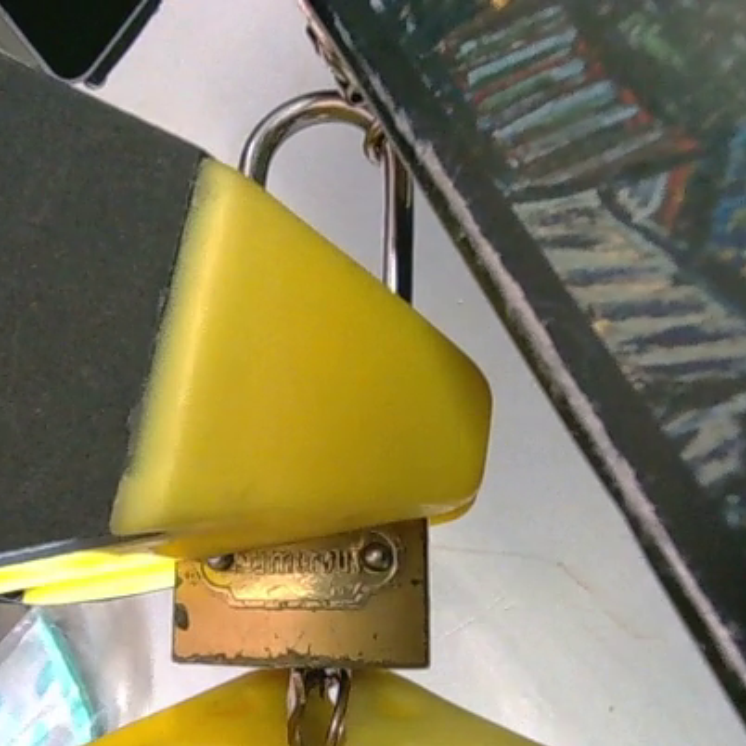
Distance from the fingertips to the key seen at [316, 726]: 0.007 m.
The brass padlock seen at [303, 594] lies roughly 0.021 m from the fingertips.
